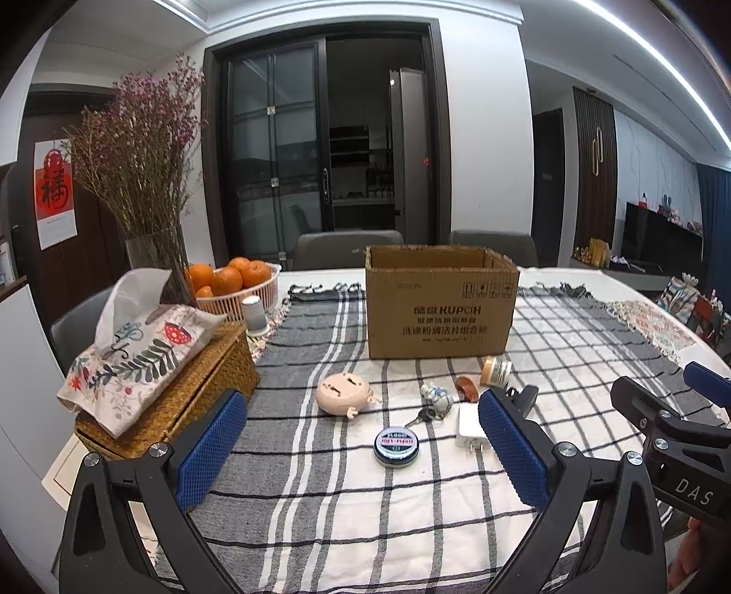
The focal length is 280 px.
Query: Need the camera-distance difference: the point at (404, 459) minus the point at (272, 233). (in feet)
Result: -5.0 ft.
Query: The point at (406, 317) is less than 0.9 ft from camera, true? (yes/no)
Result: No.
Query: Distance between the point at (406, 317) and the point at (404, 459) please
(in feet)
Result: 0.7 ft.
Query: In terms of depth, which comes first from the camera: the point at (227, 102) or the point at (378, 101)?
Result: The point at (227, 102).
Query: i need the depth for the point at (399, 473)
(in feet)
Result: 0.8 ft.
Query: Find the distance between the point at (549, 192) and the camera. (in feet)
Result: 8.7 ft.
